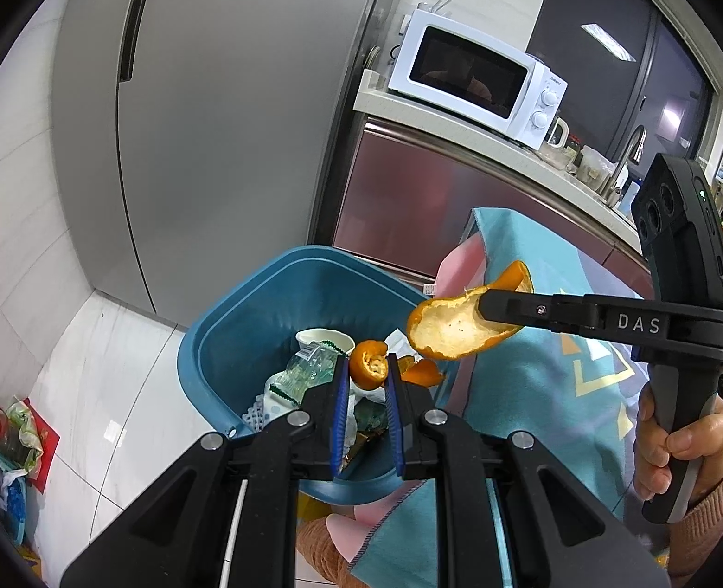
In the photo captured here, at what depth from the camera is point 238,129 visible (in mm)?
402

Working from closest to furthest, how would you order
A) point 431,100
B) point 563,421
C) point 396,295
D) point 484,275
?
1. point 563,421
2. point 396,295
3. point 484,275
4. point 431,100

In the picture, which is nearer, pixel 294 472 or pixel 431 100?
pixel 294 472

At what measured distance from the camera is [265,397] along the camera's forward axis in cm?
27.5

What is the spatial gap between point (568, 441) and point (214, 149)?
2.028 feet

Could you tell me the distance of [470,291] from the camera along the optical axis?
159 mm

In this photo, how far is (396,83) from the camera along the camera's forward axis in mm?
550

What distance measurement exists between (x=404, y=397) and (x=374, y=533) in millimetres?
97

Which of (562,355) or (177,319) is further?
(177,319)

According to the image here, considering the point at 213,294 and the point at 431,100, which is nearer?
the point at 431,100

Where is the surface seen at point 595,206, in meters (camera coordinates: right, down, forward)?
(0.547, -0.204, 0.478)

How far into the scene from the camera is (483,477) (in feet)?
0.173

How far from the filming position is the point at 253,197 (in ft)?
1.622

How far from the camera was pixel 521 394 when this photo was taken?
0.148 m

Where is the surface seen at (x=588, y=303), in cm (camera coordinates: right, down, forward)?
(9.5, 0.4, 9.2)

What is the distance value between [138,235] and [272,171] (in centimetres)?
45.9

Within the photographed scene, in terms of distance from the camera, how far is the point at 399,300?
0.892 ft

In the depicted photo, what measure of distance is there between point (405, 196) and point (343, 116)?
20.5cm

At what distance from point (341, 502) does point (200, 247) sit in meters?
0.629

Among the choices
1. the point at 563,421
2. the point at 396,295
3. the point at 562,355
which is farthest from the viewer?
the point at 396,295

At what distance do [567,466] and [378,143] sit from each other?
1.802 feet

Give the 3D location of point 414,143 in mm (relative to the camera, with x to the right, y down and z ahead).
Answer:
(100, -284, 479)

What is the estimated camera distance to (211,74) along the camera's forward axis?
1.072 ft
